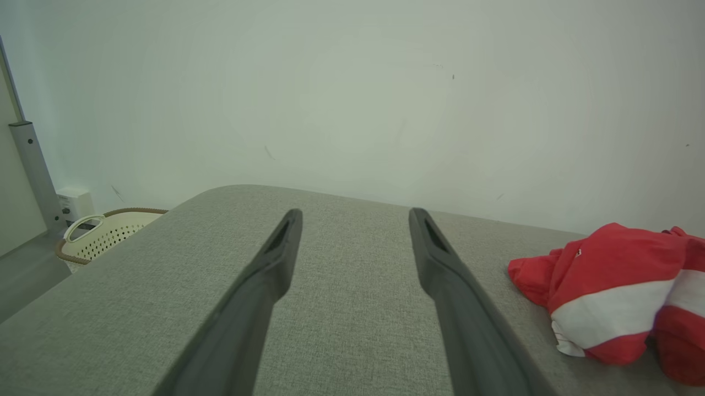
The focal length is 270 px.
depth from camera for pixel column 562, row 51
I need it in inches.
Depth: 20.2 inches.
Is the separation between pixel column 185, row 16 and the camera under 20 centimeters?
No
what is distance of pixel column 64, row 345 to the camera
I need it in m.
Its depth is about 0.196 meters.
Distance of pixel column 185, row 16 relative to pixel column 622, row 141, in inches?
~38.4 inches
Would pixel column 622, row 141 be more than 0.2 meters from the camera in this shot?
Yes
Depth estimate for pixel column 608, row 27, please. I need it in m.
I'd say 0.490 meters.
